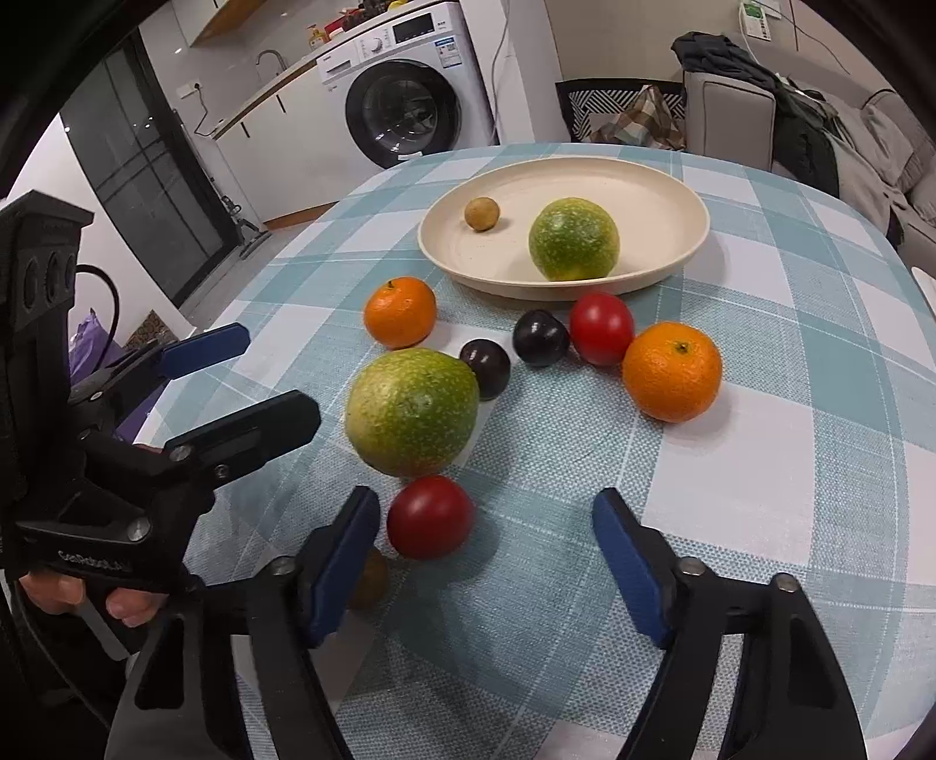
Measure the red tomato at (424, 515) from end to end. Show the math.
True size ≈ 2.7 cm
Edges: (400, 491), (457, 548)
Apparent size = √((457 − 400)² + (548 − 491)²) = 81 px
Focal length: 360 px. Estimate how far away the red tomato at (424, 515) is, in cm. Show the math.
Depth = focal length × true size ÷ apparent size = 360 × 2.7 ÷ 81 = 12.0 cm
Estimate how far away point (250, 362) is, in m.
0.24
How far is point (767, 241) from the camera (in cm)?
18.7
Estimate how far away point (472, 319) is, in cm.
19.9
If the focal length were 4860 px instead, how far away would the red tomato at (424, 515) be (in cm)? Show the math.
Depth = focal length × true size ÷ apparent size = 4860 × 2.7 ÷ 81 = 162.0 cm
